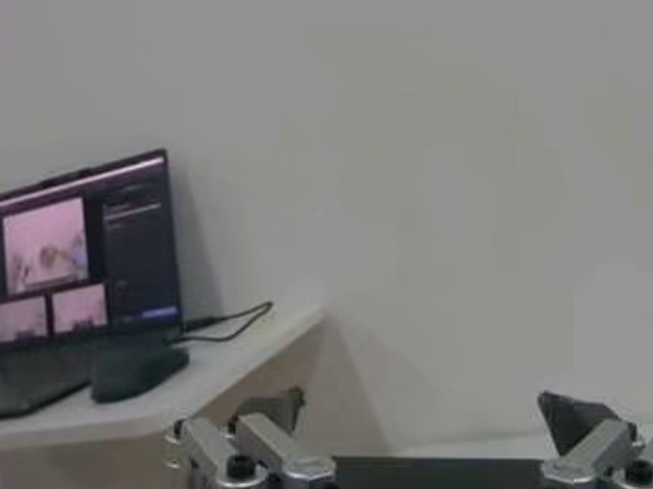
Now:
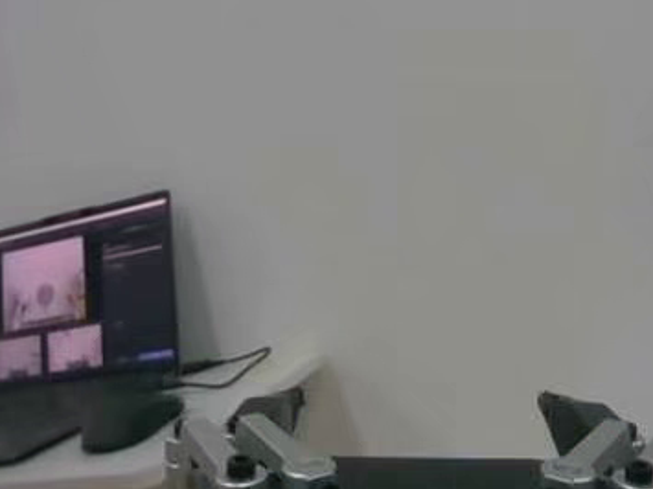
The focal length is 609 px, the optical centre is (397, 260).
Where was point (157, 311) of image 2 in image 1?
[159, 269]
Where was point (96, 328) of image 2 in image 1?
[99, 288]
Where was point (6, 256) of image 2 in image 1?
[7, 220]
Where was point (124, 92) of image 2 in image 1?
[115, 50]
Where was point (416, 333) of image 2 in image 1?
[416, 284]
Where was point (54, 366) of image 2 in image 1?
[60, 326]
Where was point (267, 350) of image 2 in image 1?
[269, 304]
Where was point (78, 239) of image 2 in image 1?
[77, 201]
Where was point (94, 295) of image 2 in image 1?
[96, 255]
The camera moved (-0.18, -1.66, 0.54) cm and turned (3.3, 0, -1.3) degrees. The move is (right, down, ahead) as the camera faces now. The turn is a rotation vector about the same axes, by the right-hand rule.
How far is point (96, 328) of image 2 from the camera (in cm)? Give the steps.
In image 1: (99, 288)
Lens distortion: small
Without the rotation = (99, 288) rotated by (-3.3, 0, 1.3) degrees = (97, 316)
Parallax in y = 316 - 328 = -12 px
Pixels from centre = 316 - 260 = 56 px
Depth = (focal length · move down - pixels from centre · move ahead) / parallax = (609 · (-1.66) - 56 · 0.54) / (-12) = (-1010.94 - 30.24) / (-12) = -1041.18 / (-12) = 86.8 cm
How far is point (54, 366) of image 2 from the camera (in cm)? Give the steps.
In image 1: (60, 326)
Lens distortion: small
Without the rotation = (60, 326) rotated by (-3.3, 0, 1.3) degrees = (56, 354)
Parallax in y = 354 - 366 = -12 px
Pixels from centre = 354 - 260 = 94 px
Depth = (focal length · move down - pixels from centre · move ahead) / parallax = (609 · (-1.66) - 94 · 0.54) / (-12) = (-1010.94 - 50.76) / (-12) = -1061.7 / (-12) = 88.5 cm
